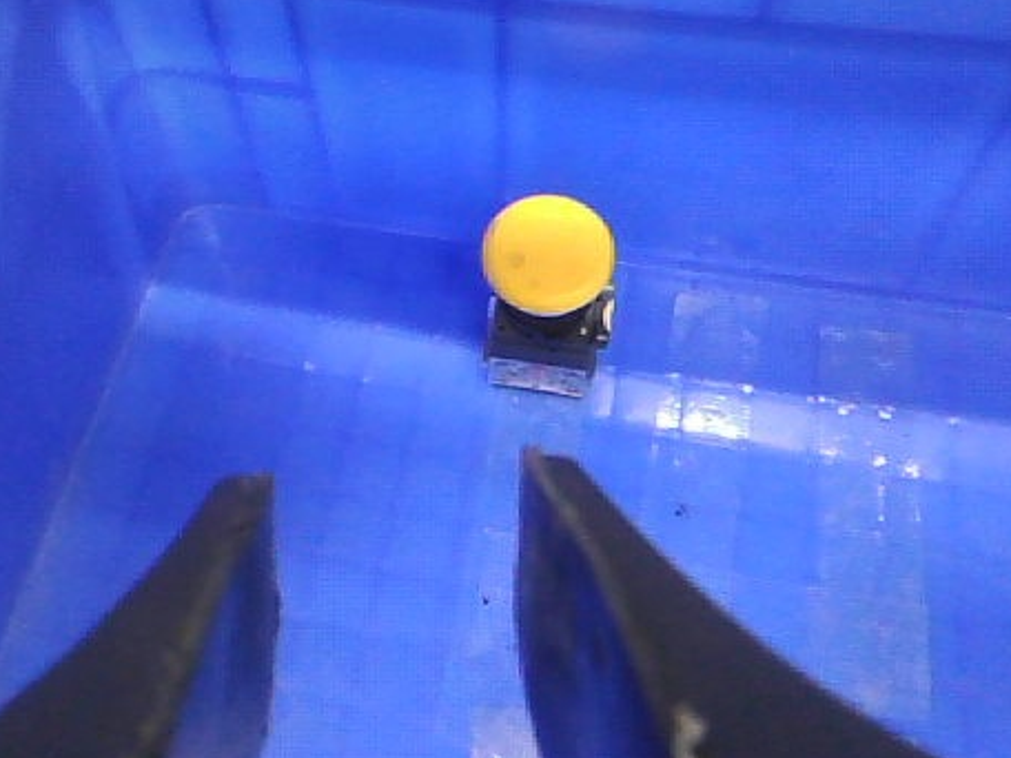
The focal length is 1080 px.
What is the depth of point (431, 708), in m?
0.32
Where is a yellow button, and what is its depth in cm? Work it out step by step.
Pixel: (550, 251)
Opposite edges: (484, 255), (615, 255)
Size in the image = 615 − 484 = 131 px
Actual size ≈ 3.7 cm
Depth = focal length × actual size ÷ size in the image = 1080 × 3.7 ÷ 131 = 30.5 cm
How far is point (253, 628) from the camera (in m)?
0.11
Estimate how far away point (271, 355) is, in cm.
38.4
